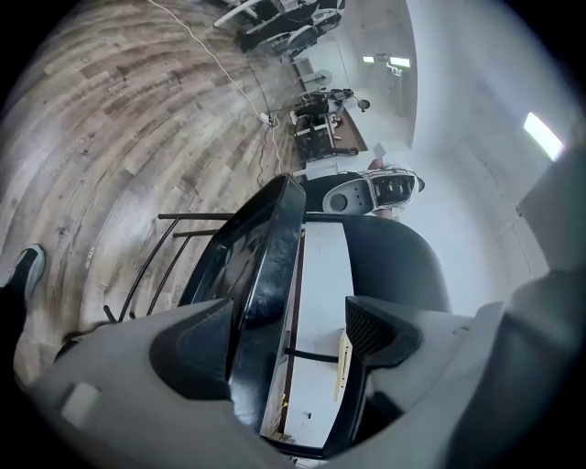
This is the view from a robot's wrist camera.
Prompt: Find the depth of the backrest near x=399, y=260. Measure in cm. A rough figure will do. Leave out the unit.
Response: 21

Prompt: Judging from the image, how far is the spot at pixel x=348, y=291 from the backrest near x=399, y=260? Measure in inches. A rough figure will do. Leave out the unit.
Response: 67

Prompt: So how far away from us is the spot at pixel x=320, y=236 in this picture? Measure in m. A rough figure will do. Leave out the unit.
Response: 2.17

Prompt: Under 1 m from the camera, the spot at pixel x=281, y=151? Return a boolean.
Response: false

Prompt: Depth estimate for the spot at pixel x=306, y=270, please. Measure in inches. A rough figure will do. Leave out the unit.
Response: 79

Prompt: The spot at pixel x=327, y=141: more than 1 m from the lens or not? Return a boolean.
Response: true

